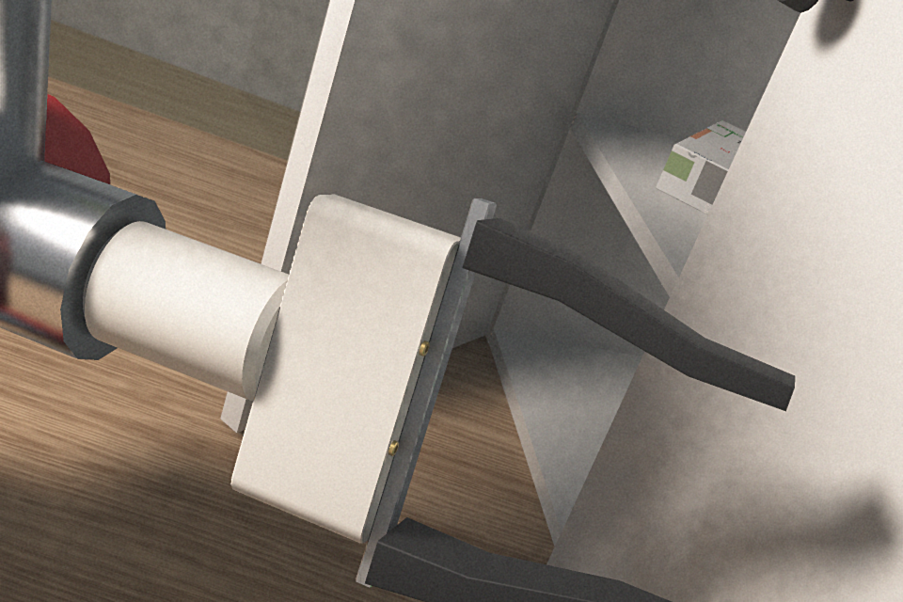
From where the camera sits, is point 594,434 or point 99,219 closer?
point 99,219

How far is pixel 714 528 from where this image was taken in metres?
0.474

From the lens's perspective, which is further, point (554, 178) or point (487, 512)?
point (554, 178)

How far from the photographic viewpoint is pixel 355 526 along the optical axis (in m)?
0.379

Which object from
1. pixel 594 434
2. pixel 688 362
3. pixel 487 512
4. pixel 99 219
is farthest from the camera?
pixel 594 434

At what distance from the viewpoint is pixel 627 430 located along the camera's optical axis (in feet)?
1.849

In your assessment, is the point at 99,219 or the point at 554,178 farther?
the point at 554,178

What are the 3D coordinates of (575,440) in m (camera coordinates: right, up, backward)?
(0.077, -0.087, -0.735)

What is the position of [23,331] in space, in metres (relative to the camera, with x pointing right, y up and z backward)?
(-0.146, -0.010, -0.402)

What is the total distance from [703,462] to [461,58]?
25.7 centimetres

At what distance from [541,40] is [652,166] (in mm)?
100

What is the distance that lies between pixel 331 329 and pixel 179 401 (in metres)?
0.317

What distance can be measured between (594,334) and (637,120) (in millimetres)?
163

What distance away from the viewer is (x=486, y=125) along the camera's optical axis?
681mm

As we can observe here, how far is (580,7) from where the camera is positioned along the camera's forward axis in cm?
69.1

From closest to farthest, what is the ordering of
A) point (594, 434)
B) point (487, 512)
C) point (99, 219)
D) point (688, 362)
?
point (688, 362) < point (99, 219) < point (487, 512) < point (594, 434)

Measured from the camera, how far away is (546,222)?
78.5cm

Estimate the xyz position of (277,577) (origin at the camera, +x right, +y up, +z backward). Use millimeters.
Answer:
(-85, -134, -573)

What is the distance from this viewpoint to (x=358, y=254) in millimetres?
370

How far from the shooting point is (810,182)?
0.453 meters

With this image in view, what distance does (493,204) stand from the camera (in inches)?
14.54

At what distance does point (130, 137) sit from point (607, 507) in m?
0.540

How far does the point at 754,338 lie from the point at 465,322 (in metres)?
0.343
